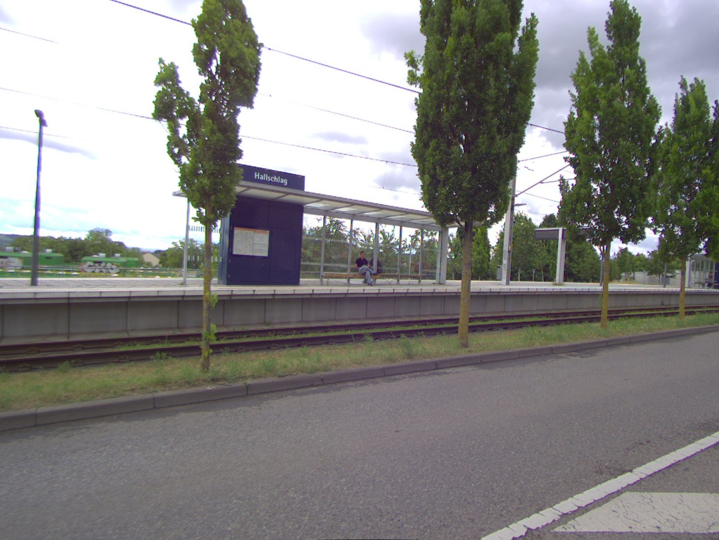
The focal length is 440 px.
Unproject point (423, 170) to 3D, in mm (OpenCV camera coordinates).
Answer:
(1291, -1928, 8948)

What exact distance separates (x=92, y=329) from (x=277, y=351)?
4848 millimetres

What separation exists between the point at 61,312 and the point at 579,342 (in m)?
11.6

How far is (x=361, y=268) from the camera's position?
671 inches

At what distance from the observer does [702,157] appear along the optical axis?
49.1 feet

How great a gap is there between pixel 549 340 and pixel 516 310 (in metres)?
9.31

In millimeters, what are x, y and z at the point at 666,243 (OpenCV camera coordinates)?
(10945, -920, 15468)

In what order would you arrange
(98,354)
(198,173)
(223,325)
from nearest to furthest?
(198,173)
(98,354)
(223,325)

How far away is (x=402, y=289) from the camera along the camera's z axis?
1516cm

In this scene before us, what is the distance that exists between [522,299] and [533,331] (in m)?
10.3

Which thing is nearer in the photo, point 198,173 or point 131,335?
point 198,173

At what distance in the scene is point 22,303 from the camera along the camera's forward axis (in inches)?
400

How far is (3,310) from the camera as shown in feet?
32.8

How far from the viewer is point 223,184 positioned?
258 inches

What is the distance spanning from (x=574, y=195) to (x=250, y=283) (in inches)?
378

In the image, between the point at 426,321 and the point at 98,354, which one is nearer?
the point at 98,354

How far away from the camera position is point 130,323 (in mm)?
11339

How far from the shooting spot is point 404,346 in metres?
7.10

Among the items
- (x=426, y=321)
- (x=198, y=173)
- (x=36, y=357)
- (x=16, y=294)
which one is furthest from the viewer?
(x=426, y=321)

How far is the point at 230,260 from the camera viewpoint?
14.1 meters

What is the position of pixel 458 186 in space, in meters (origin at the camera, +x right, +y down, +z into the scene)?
(2.02, -1.65, 9.01)

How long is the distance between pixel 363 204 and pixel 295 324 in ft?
17.1

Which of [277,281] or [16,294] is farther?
[277,281]
